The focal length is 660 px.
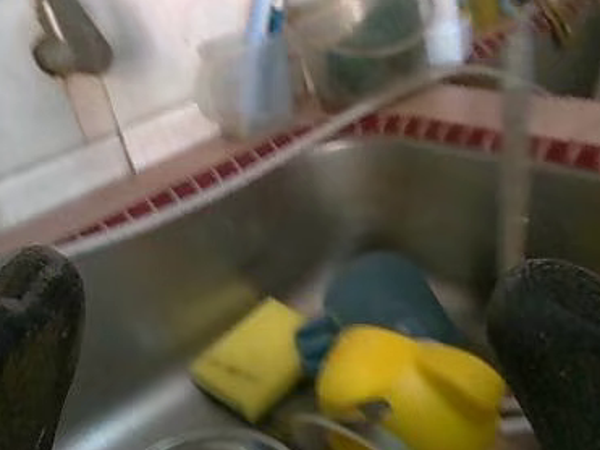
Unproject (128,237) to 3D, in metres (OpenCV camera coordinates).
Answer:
(-0.119, 0.008, 0.439)

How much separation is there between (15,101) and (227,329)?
23.6 cm

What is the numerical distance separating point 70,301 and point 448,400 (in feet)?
0.951

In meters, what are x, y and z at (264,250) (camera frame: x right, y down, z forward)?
(-0.030, 0.020, 0.519)

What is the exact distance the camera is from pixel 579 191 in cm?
41.2

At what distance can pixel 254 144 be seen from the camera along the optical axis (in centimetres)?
52.8

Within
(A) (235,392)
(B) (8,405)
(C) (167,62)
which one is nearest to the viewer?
(B) (8,405)

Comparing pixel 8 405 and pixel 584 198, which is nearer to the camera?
pixel 8 405

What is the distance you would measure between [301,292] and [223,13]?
0.803 ft

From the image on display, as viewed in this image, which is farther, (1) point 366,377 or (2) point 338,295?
(2) point 338,295

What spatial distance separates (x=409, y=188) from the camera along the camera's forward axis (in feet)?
1.692

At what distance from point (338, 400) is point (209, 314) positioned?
163mm

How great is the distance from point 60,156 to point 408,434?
32.5cm

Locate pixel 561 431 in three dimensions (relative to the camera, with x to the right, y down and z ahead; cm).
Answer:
(3.3, 2.6, 8.5)

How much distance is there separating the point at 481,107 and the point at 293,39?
154mm

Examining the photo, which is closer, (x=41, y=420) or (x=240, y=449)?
(x=41, y=420)

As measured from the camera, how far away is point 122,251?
1.444 ft

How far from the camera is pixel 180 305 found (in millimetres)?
482

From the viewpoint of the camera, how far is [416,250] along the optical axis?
1.756 ft

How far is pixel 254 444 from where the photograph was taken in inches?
16.52

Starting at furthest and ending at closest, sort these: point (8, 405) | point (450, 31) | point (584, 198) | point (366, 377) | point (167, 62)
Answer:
point (450, 31), point (167, 62), point (584, 198), point (366, 377), point (8, 405)

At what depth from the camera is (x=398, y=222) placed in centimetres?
53.6

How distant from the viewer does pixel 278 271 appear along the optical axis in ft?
1.755
